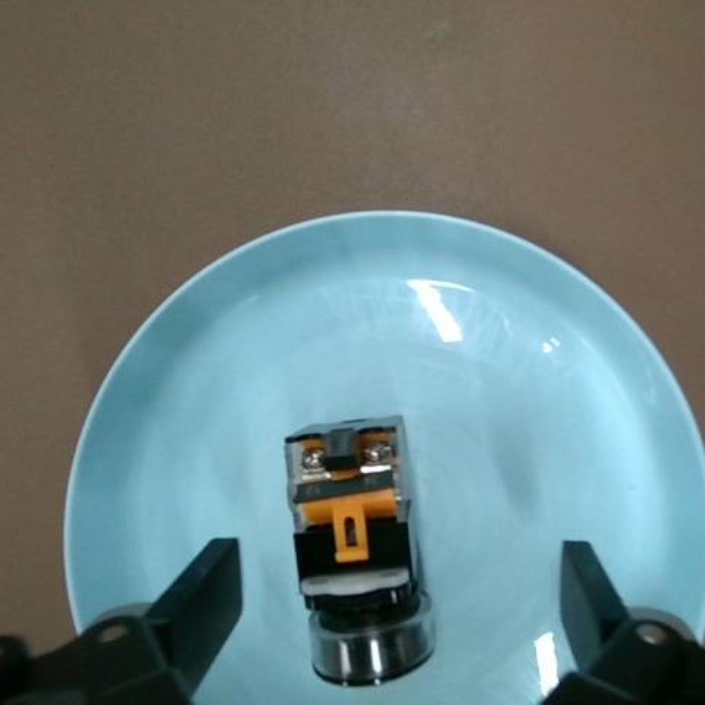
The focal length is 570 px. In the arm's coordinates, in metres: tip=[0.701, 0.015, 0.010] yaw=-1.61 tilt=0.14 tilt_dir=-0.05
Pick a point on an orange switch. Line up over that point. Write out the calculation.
Orange switch: at (351, 551)
Spot straight below the gripper: (400, 574)
Error right in the picture: about -0.012 m
Error up in the picture: about 0.013 m
Picture right, in the arm's axes = (cos(yaw), sin(yaw)) = (cos(-1.61), sin(-1.61)) = (-0.039, -0.999)
Picture up, in the arm's axes = (-sin(yaw), cos(yaw)) = (0.999, -0.039)
Move = error right * picture right + error up * picture up = -0.012 * (-0.039, -0.999) + 0.013 * (0.999, -0.039) = (0.013, 0.011) m
New position = tip + move = (0.701, 0.015) + (0.013, 0.011) = (0.714, 0.026) m
Length of the move = sqrt(0.013^2 + 0.011^2) = 0.017 m
Lined up before moving (within 0.02 m)? 0.017 < 0.02, so yes
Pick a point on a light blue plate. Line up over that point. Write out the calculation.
Light blue plate: at (579, 411)
Spot straight below the gripper: (400, 574)
Error right in the picture: about 0.055 m
Error up in the picture: about 0.045 m
Picture right, in the arm's axes = (cos(yaw), sin(yaw)) = (cos(-1.61), sin(-1.61)) = (-0.039, -0.999)
Picture up, in the arm's axes = (-sin(yaw), cos(yaw)) = (0.999, -0.039)
Move = error right * picture right + error up * picture up = 0.055 * (-0.039, -0.999) + 0.045 * (0.999, -0.039) = (0.043, -0.057) m
New position = tip + move = (0.701, 0.015) + (0.043, -0.057) = (0.744, -0.042) m
Length of the move = sqrt(0.043^2 + (-0.057)^2) = 0.071 m
Lined up before moving (within 0.02 m)? 0.071 >= 0.02, so no
